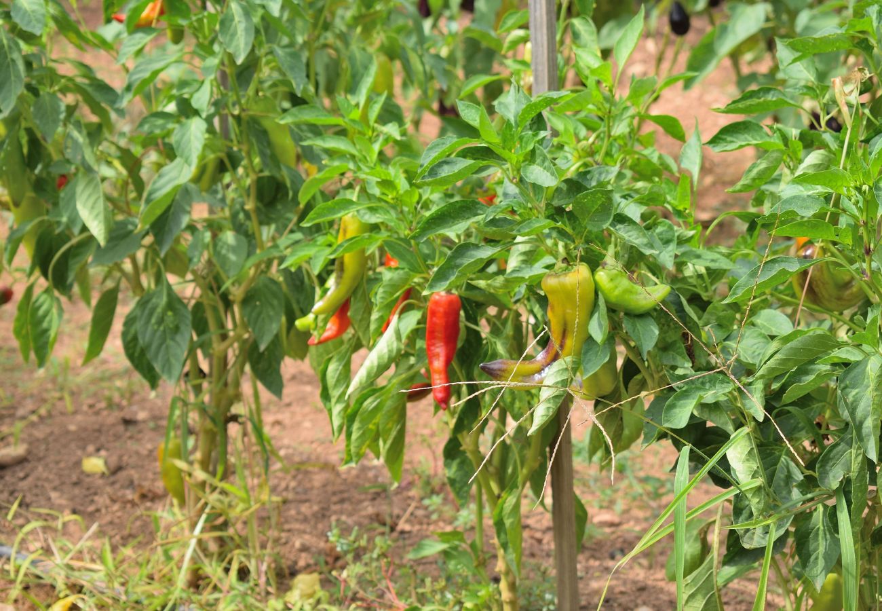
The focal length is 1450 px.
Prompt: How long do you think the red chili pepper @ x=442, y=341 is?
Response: About 0.11 meters.

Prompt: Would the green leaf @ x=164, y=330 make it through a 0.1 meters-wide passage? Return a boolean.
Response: True

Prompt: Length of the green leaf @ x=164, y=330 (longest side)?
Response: About 0.12 meters.

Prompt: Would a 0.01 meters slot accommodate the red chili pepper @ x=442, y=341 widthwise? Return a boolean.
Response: False

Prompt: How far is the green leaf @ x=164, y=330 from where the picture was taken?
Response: About 1.73 meters.

